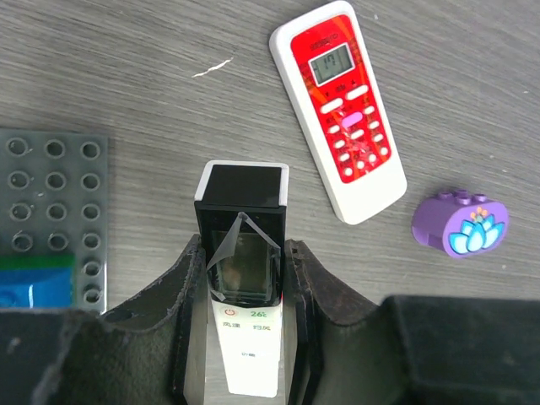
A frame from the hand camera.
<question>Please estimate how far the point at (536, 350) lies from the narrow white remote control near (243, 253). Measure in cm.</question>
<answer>10.2 cm.</answer>
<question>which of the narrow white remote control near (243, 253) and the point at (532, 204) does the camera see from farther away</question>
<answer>The point at (532, 204).</answer>
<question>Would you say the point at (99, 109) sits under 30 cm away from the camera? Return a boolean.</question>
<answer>True</answer>
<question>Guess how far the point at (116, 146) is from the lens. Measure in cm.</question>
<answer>19.7 cm.</answer>
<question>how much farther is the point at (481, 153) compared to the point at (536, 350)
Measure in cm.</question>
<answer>26.5 cm.</answer>
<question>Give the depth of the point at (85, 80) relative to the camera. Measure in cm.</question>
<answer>18.5 cm.</answer>
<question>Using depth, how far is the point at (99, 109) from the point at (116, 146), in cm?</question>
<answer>2.1 cm.</answer>
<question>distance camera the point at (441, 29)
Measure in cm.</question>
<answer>25.9 cm.</answer>
